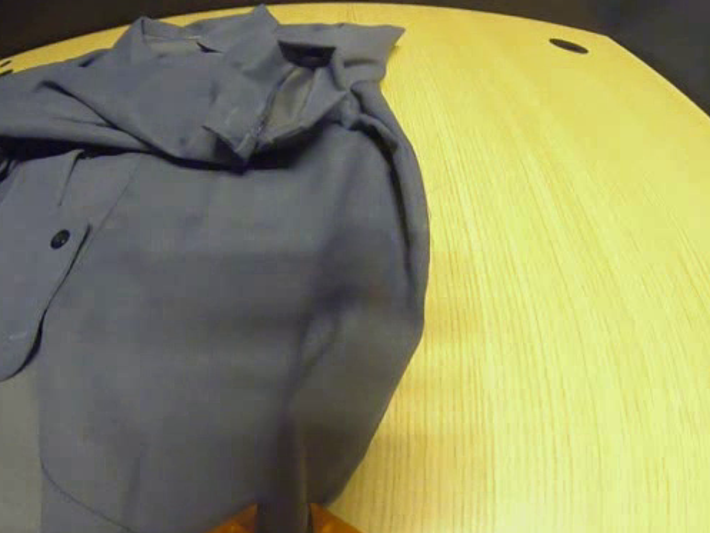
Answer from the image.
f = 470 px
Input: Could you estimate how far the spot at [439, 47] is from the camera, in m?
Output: Estimated at 0.472m.
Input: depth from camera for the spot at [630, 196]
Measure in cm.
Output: I'd say 29.6cm.
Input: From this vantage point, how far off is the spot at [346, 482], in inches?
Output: Depth: 6.3in.
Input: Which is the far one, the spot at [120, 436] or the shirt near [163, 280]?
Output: Farther: the shirt near [163, 280]
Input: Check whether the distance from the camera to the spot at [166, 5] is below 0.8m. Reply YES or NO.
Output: YES
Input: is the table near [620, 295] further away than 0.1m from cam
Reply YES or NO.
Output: YES
